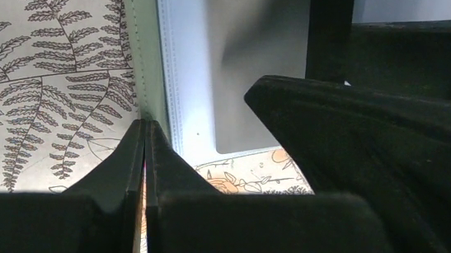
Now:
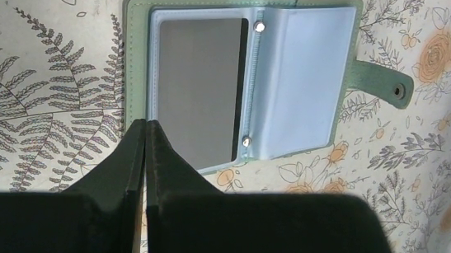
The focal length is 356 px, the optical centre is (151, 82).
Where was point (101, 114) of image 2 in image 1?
[106, 76]
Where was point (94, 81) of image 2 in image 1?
[92, 33]
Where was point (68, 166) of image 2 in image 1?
[71, 140]
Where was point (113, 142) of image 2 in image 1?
[126, 113]
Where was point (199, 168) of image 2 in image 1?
[244, 144]
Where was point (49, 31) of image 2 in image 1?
out of view
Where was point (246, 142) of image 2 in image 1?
hidden
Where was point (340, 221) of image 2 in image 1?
on the gripper
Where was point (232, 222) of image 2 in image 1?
on the gripper
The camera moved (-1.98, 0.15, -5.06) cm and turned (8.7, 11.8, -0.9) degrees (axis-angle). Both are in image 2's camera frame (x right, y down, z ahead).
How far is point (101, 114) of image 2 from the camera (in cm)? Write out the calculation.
Match in image 1: (106, 76)
Lens distortion: small
With the camera's turn undone = (106, 76) rotated by (-8.7, -11.8, 0.9) degrees = (27, 130)
Shift in x = 27 − 101 = -74 px
Pixels from centre = 27 − 151 = -124 px
Depth = (focal length × move right − pixels from centre × move ahead) / shift = (356 × (-1.98) − (-124) × (-5.06)) / (-74) = (-704.88 − 627.44) / (-74) = -1332.32 / (-74) = 18.0 cm
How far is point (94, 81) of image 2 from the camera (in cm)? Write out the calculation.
Match in image 1: (92, 33)
Lens distortion: small
With the camera's turn undone = (92, 33) rotated by (-8.7, -11.8, 0.9) degrees = (14, 85)
Shift in x = 14 − 94 = -80 px
Pixels from centre = 14 − 151 = -137 px
Depth = (focal length × move right − pixels from centre × move ahead) / shift = (356 × (-1.98) − (-137) × (-5.06)) / (-80) = (-704.88 − 693.22) / (-80) = -1398.1 / (-80) = 17.5 cm
